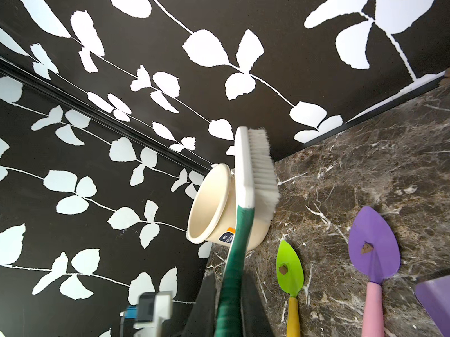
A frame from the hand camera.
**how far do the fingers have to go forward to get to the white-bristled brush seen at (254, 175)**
5.2 centimeters

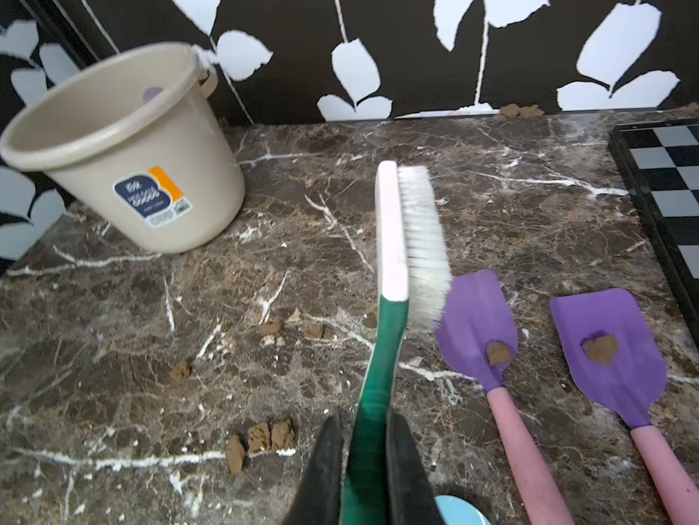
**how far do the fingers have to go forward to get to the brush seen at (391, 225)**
6.5 centimeters

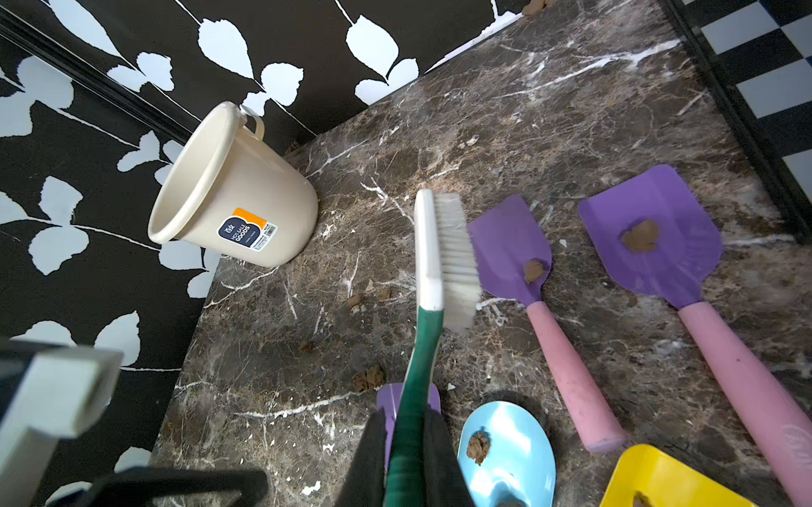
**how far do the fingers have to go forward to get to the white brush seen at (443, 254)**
6.1 centimeters

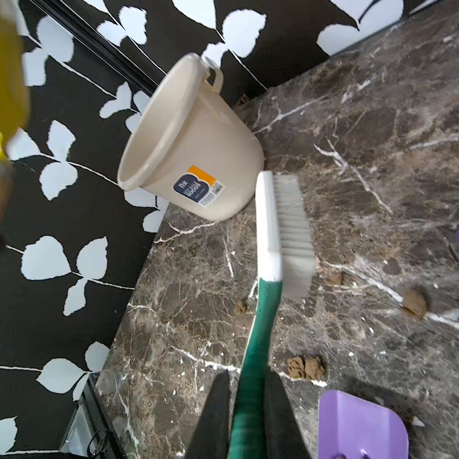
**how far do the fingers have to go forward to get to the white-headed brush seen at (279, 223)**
6.8 centimeters

